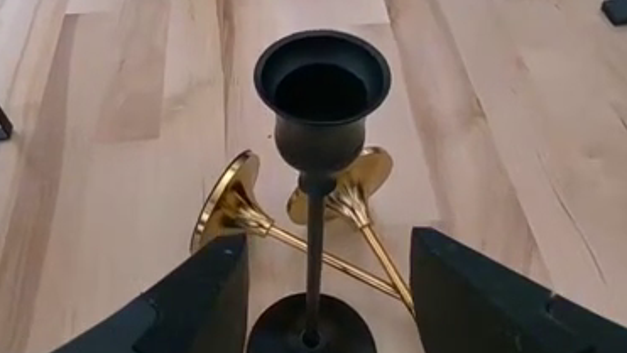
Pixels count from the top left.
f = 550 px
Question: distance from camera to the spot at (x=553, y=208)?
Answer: 14 inches.

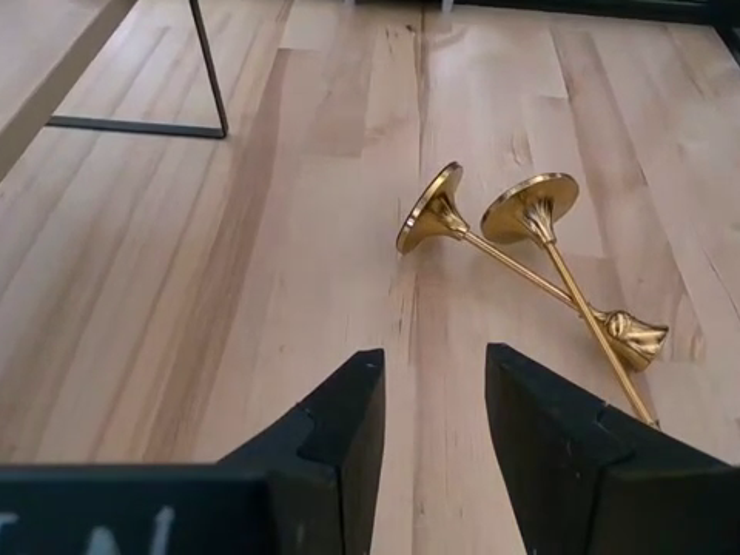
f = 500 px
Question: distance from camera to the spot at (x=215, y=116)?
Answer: 16 inches.

